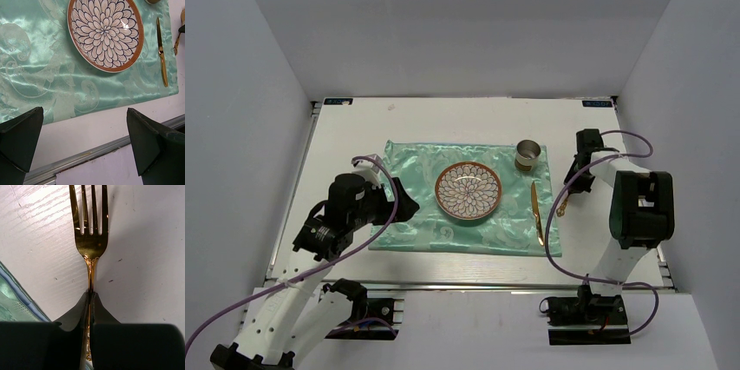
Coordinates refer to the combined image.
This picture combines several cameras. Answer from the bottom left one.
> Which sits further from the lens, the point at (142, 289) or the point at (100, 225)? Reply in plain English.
The point at (142, 289) is the more distant one.
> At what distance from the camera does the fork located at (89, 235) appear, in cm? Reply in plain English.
Somewhere near 11.9cm.
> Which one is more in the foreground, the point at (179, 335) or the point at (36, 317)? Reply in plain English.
Pretty sure it's the point at (179, 335).
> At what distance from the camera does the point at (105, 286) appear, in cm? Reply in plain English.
The depth is 14.3cm.
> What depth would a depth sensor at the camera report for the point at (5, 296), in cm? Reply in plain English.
I'd say 15.4cm.
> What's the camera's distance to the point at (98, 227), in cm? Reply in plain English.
The camera is 11.8cm from the point at (98, 227).
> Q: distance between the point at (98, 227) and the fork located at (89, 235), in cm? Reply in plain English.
About 1.0cm, straight-line.
